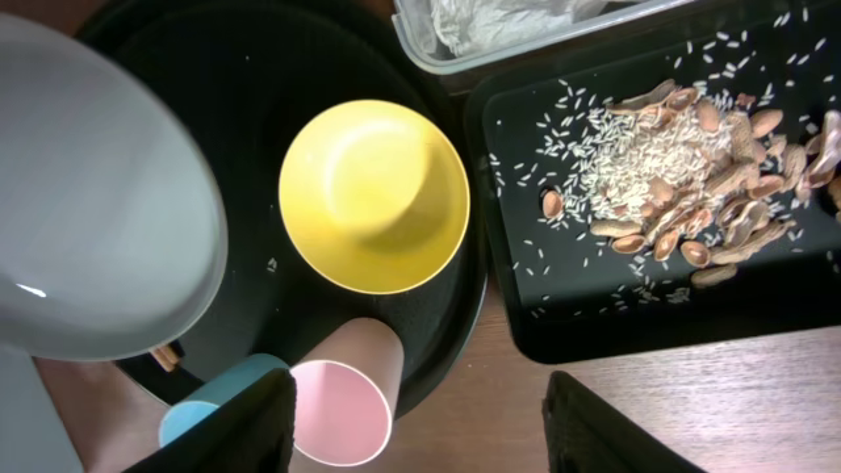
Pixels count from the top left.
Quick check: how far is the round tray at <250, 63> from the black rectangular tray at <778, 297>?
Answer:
39.0 cm
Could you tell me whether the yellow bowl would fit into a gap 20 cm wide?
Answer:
yep
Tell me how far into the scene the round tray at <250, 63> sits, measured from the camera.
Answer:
30.0 cm
